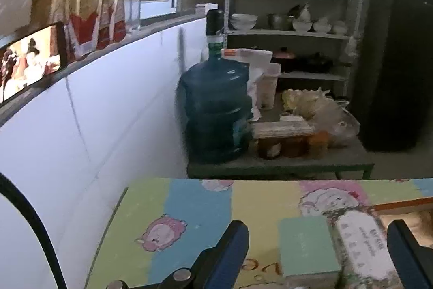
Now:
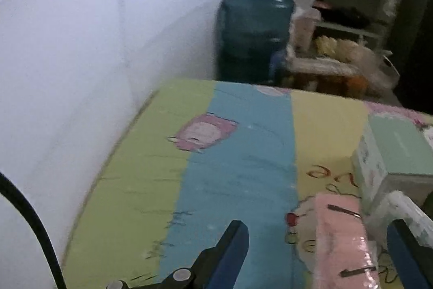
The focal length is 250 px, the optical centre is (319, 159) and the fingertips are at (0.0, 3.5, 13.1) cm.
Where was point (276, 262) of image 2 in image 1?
out of view
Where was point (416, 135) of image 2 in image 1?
[324, 229]
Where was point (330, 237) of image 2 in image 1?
out of view
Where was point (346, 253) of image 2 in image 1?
out of view
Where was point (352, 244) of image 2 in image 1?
out of view
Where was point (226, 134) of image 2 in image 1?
[178, 235]
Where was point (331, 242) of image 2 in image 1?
out of view
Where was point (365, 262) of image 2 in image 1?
out of view
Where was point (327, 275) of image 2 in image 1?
out of view
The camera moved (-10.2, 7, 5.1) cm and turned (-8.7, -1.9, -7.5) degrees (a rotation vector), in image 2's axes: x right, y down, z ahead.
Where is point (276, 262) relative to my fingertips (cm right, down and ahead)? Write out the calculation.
Same point in image 1: out of view, so can't triangulate
Depth by eye ≈ 20.1 cm
Right of the camera ≈ -3.7 cm
Down from the camera ≈ 8.9 cm
Offset = (right, down, depth) − fingertips = (-3.7, 8.9, 20.1) − (0.0, 3.5, 13.1) = (-3.7, 5.4, 7.0) cm
Between the fingers? no
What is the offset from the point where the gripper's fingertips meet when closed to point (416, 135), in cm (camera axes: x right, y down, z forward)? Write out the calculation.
Same point in image 1: (324, 229)
Lens distortion: too large to triangulate
Depth by eye ≈ 26.6 cm
Right of the camera ≈ 11.0 cm
Down from the camera ≈ -2.7 cm
Offset = (right, down, depth) − fingertips = (11.0, -2.7, 26.6) − (0.0, 3.5, 13.1) = (11.0, -6.2, 13.5) cm
Between the fingers? no
